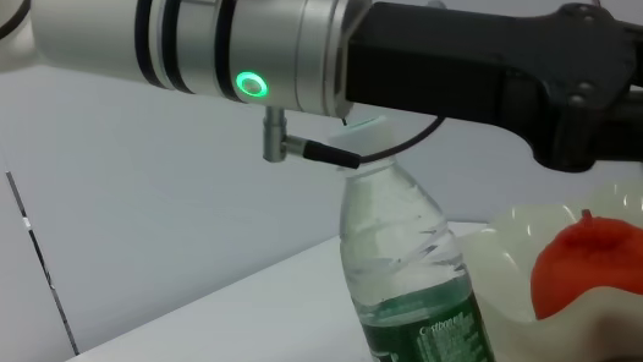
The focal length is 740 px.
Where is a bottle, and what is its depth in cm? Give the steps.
Position in the image: (405, 272)
Endpoints: (364, 333), (473, 297)
Apparent size = sqrt((473 - 364)^2 + (333 - 297)^2) = 115 px
Real size ≈ 5.6 cm
Distance = focal length * real size / apparent size = 740 * 5.6 / 115 = 36.0 cm
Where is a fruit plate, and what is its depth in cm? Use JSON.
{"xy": [598, 329], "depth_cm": 39.4}
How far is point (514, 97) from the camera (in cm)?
30.3
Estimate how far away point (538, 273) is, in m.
0.444
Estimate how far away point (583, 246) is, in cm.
43.8
